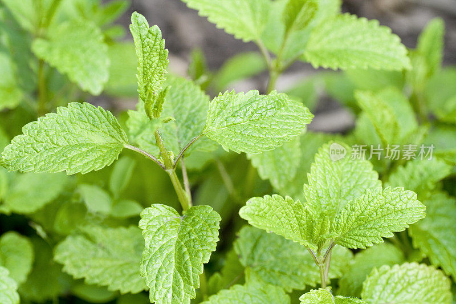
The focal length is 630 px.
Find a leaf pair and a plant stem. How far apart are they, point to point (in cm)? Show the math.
Leaf pair: at (337, 207), depth ≈ 31.0 cm
Plant stem: at (172, 174), depth ≈ 29.4 cm
Offset across the image ≈ 8.1 cm
Depth offset = 31.0 − 29.4 = 1.6 cm
Total distance = √(offset across the image² + depth offset²) = √(8.1² + 1.6²) = 8.3 cm
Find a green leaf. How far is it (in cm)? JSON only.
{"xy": [284, 259], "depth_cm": 34.2}
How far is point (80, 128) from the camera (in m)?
0.286
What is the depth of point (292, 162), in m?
0.364
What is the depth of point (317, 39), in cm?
37.6
